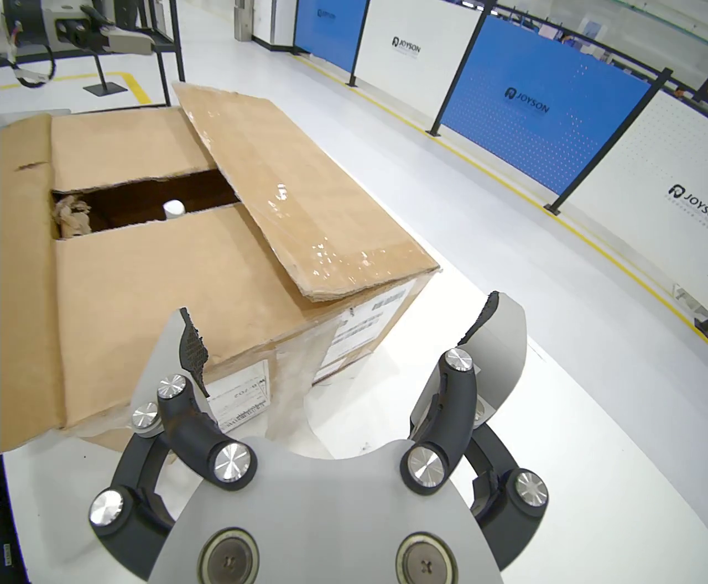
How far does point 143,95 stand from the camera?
6.645 ft

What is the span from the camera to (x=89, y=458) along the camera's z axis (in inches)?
8.17

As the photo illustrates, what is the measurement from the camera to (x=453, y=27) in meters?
2.285

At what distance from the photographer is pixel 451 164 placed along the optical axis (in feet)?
7.845

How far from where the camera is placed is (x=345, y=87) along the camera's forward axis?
10.354ft

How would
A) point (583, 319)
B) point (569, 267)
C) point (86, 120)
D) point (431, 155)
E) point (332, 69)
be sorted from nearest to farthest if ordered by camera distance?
point (86, 120) < point (583, 319) < point (569, 267) < point (431, 155) < point (332, 69)

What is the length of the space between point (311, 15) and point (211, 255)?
477.4cm

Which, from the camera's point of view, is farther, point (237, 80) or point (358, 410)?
point (237, 80)

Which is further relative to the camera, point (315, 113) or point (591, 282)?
point (315, 113)

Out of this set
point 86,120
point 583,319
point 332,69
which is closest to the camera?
point 86,120

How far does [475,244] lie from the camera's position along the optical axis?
1.688m

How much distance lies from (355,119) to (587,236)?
7.788 feet

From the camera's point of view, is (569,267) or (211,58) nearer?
(569,267)

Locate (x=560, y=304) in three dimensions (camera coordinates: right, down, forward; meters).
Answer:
(1.309, 0.119, 1.521)

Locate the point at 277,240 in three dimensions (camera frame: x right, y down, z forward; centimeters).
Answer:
(-4.4, -2.9, 17.6)

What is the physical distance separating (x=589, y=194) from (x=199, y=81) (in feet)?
11.796

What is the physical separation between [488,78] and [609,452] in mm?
3050

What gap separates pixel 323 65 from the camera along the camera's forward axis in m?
3.585

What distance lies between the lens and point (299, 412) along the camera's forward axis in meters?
0.269

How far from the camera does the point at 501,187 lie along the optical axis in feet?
7.676

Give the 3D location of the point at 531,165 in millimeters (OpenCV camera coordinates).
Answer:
(1737, -1095, 2316)

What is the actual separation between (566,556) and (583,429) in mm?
153

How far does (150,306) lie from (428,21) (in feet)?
11.776
